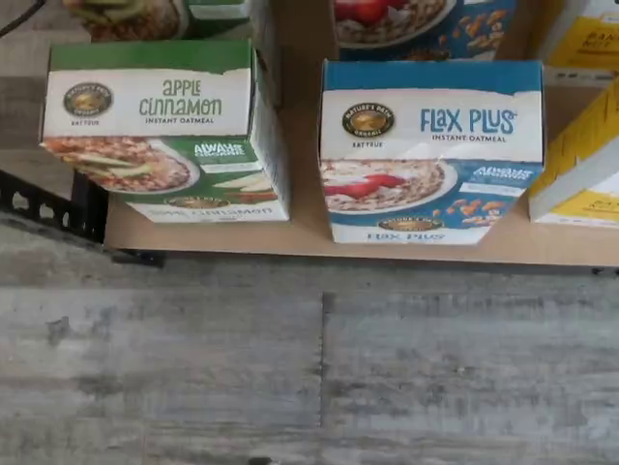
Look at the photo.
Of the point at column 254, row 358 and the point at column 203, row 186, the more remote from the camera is the point at column 254, row 358.
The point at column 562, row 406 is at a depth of 56.1 centimeters.
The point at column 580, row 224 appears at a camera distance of 50.2 centimeters.
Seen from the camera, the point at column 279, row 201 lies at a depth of 46.1 centimeters.
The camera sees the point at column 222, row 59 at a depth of 34.5 centimeters.
